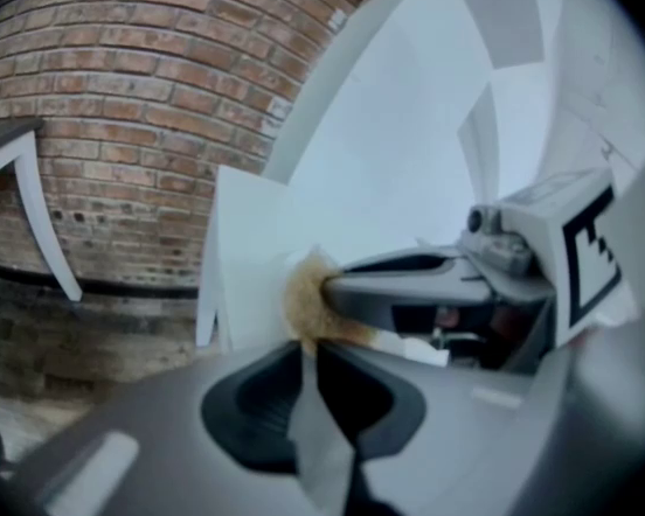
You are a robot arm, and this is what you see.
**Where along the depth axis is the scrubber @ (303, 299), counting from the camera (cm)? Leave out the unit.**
12.6

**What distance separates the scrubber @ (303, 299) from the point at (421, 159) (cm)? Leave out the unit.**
56.2

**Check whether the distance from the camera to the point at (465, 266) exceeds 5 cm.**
yep

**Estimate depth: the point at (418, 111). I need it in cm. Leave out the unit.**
33.4

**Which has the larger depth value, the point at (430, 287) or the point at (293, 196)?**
point at (293, 196)

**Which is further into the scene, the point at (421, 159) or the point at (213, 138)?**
point at (421, 159)

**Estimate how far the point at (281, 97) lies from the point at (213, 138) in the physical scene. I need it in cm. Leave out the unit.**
20.7

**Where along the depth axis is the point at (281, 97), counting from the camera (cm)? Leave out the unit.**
34.7

